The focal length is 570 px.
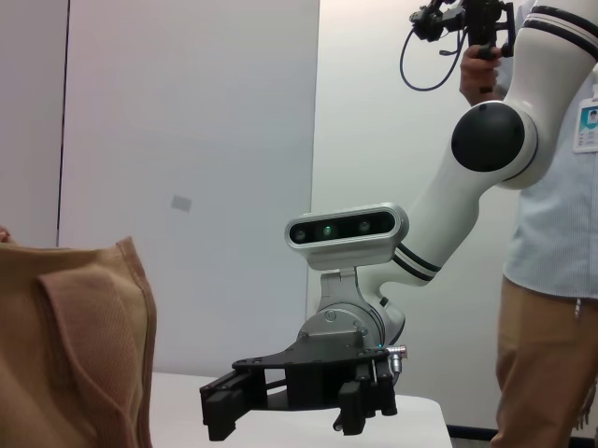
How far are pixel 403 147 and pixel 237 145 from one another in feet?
3.562

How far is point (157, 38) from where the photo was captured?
88.5cm

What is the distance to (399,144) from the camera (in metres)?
1.862

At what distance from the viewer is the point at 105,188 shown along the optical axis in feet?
2.953

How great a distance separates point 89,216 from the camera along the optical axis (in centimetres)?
90.3

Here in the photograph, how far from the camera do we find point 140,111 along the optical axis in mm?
891

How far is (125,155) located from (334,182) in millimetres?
1078

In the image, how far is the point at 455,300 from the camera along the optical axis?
1.984 meters

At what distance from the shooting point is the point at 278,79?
87.0cm

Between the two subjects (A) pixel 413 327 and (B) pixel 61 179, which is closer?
(B) pixel 61 179

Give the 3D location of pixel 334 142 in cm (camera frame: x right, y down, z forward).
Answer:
(13.7, -28.1, 189.4)

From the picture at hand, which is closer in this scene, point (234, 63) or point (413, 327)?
point (234, 63)

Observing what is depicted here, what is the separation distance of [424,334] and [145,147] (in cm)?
140.1

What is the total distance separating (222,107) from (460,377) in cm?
148.7

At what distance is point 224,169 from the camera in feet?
2.893

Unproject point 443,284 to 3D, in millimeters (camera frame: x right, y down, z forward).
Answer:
(524, 201, 1988)
